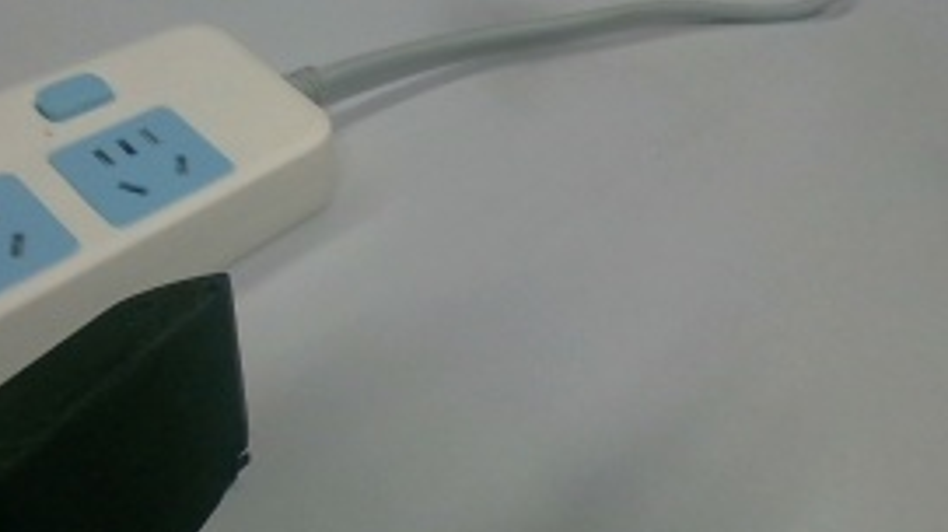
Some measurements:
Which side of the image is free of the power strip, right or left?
Right.

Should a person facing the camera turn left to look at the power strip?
No.

